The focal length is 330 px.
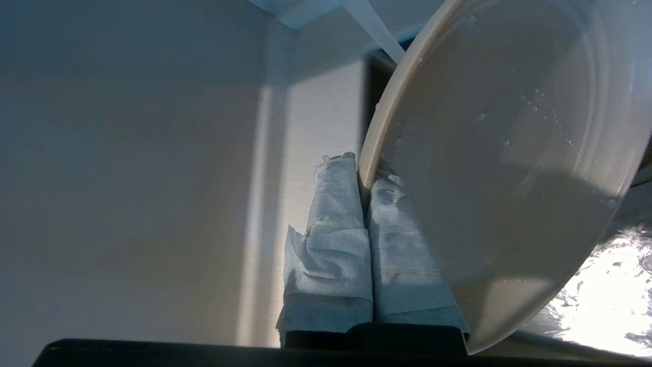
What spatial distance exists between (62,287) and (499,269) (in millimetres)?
443

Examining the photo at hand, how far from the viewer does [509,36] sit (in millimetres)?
137

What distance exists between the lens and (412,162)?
0.144m

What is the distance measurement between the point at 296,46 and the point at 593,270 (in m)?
0.525

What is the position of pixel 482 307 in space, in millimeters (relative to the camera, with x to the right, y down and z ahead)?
(87, 68, 181)

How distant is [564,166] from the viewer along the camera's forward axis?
0.187 meters

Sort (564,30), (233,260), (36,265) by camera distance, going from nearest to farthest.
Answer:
(564,30) < (36,265) < (233,260)

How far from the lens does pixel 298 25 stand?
20.91 inches

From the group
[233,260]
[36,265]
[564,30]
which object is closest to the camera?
[564,30]

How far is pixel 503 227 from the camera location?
18.9 centimetres

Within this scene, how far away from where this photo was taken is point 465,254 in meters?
0.181

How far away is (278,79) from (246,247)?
0.279m

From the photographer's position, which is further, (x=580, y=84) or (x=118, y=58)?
(x=118, y=58)

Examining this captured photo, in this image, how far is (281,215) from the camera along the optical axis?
0.534 metres

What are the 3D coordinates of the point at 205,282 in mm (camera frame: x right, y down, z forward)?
(-177, 144, 486)

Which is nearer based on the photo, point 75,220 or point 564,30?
point 564,30

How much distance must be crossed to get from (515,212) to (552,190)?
0.086 ft

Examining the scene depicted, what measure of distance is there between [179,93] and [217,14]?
0.442 ft

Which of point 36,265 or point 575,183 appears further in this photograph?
point 36,265

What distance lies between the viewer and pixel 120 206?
40.5 centimetres

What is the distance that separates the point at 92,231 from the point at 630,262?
64.5 cm

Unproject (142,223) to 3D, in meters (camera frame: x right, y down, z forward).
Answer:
(-0.236, 0.050, 0.424)

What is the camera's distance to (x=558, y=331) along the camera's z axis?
0.427 metres
